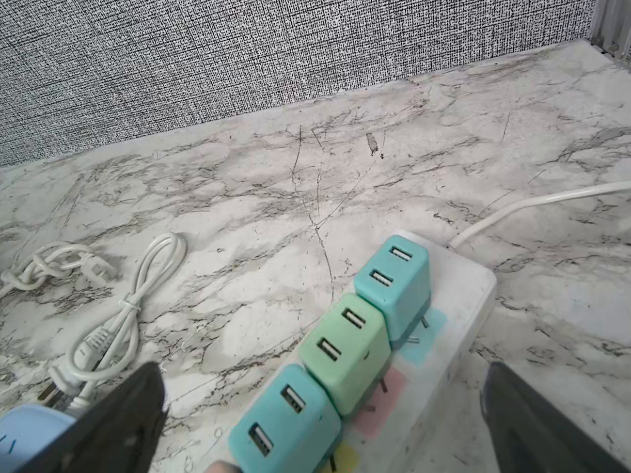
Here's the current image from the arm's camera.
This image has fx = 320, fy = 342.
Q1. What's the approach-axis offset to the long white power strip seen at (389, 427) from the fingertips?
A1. 3.7 cm

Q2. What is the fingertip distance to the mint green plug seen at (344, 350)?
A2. 5.8 cm

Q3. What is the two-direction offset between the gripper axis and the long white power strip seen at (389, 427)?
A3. right by 3.1 cm, down by 8.2 cm

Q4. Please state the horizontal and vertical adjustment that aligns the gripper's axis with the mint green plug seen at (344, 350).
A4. right by 0.7 cm, down by 3.8 cm

